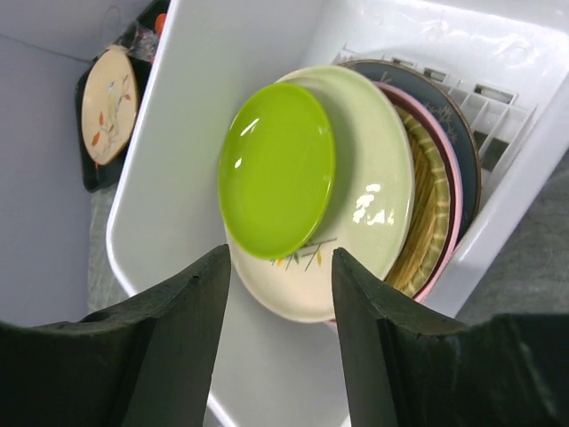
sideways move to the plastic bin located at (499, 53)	6 in right
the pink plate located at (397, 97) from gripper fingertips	7 in
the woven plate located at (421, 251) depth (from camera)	9 in
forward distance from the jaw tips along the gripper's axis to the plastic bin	7 in
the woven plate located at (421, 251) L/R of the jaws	right
